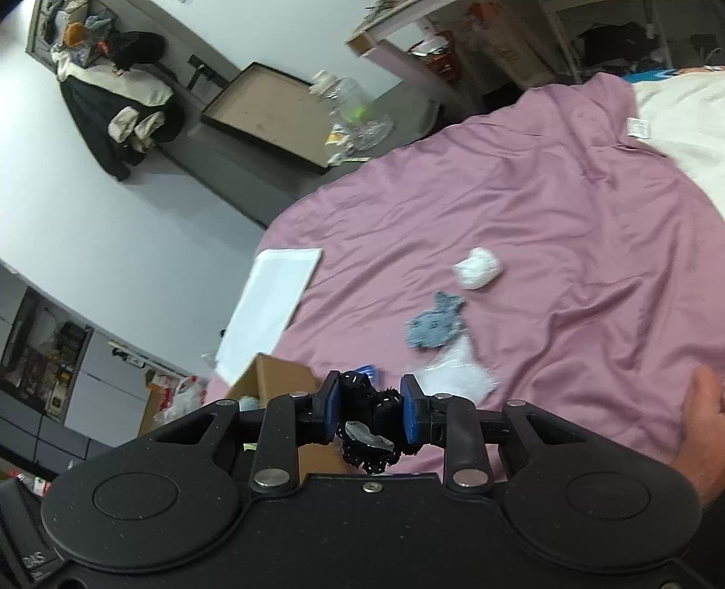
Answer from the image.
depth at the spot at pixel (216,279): 63.8 inches
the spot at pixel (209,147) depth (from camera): 30.8 inches
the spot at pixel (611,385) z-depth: 8.1 inches
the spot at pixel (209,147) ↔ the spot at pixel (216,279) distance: 37.9 inches
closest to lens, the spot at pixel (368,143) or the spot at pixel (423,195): The spot at pixel (423,195)
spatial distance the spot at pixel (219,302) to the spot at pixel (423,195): 56.9 inches
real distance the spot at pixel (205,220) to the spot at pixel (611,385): 71.6 inches
